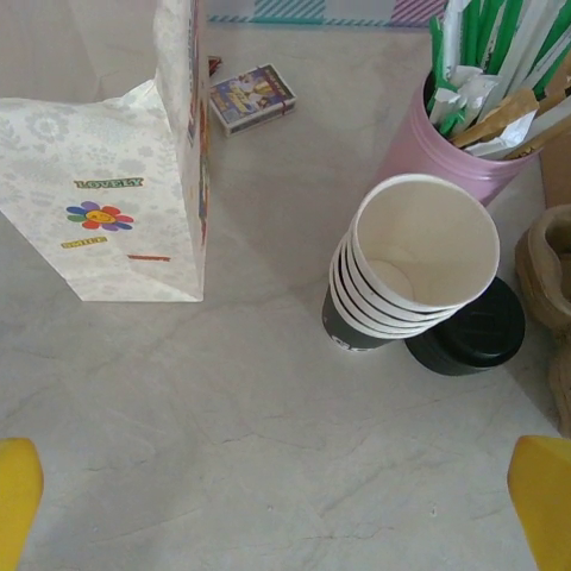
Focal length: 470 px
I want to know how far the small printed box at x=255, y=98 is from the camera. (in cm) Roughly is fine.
50
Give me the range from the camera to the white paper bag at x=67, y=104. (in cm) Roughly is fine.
19
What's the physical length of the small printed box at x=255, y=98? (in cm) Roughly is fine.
9
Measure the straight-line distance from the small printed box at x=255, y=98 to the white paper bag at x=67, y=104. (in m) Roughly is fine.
0.34
